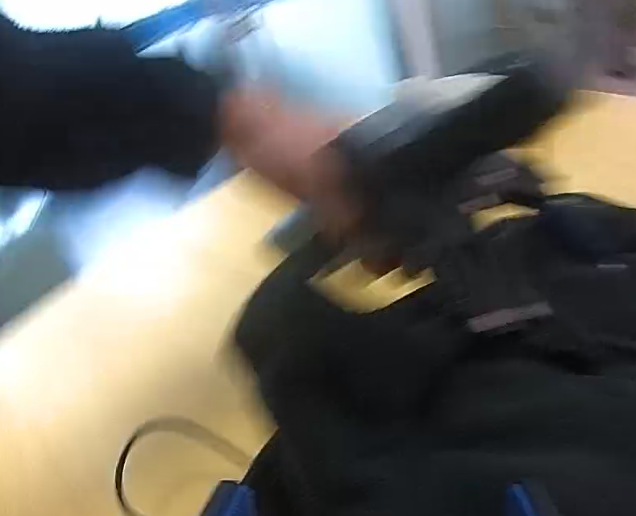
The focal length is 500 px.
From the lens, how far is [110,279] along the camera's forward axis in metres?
0.663

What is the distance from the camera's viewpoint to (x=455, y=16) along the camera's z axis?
359.8 cm

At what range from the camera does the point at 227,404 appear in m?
0.362

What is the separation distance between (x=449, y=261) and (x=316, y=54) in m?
2.632

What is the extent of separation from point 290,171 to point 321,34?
8.670ft

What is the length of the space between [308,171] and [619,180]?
418 mm

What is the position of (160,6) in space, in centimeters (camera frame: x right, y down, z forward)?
(-70.9, -113.4, 190.3)

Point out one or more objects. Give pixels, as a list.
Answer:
- garment (605, 394)
- thin dark cable (120, 475)

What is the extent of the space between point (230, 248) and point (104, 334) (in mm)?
185

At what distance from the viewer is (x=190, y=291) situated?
1.785 ft

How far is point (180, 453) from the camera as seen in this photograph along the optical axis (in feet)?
1.081

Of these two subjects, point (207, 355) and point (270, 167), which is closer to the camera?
point (270, 167)

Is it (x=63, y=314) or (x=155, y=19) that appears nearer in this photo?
(x=63, y=314)

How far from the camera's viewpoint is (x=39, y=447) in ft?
1.277

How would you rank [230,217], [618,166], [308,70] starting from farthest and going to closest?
[308,70], [230,217], [618,166]

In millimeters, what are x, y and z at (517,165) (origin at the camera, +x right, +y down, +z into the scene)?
(126, -64, 299)

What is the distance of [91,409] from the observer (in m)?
0.412

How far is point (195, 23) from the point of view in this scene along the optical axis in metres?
2.048
